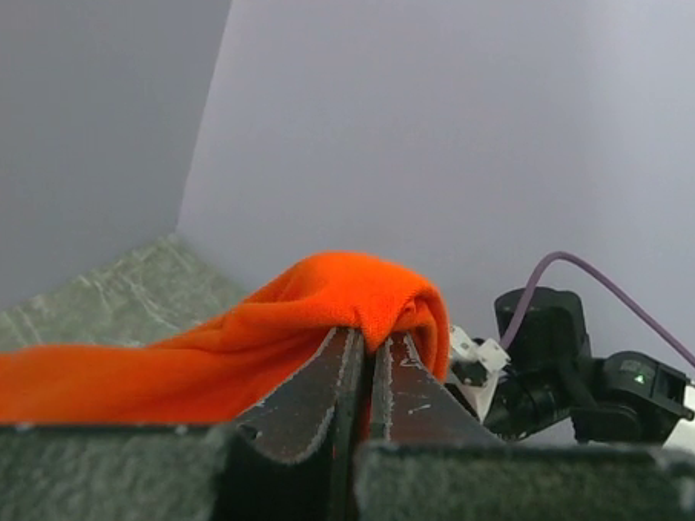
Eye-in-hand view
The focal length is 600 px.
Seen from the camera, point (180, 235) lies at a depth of 1.038 m.
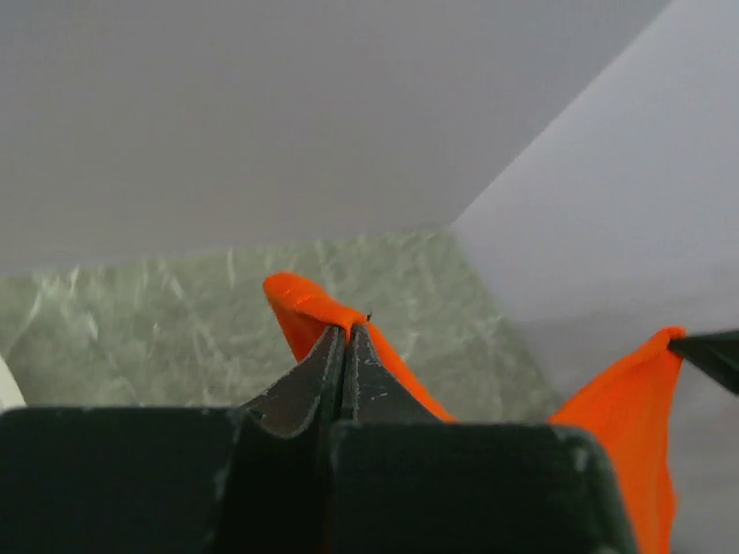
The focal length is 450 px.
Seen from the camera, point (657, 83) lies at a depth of 0.656 m.
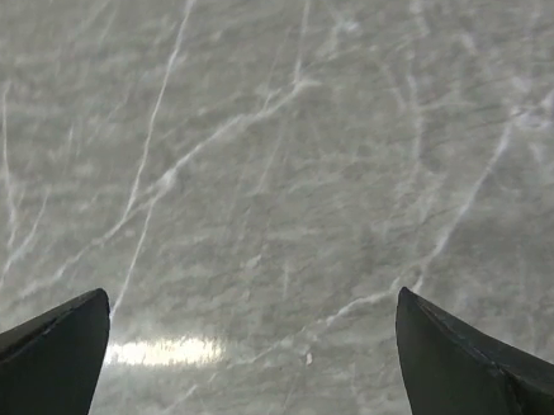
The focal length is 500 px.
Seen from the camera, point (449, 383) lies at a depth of 0.104 m.
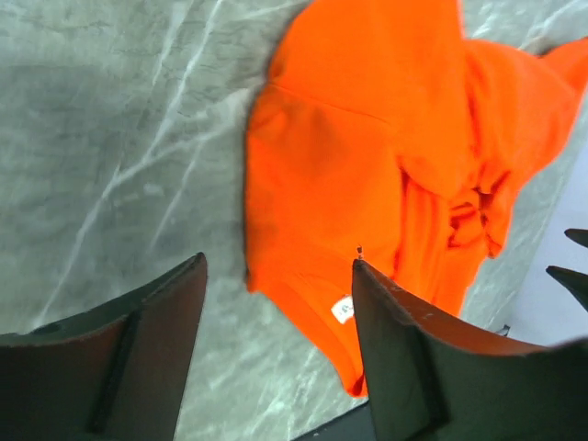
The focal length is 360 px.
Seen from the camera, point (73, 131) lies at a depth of 0.133 m.
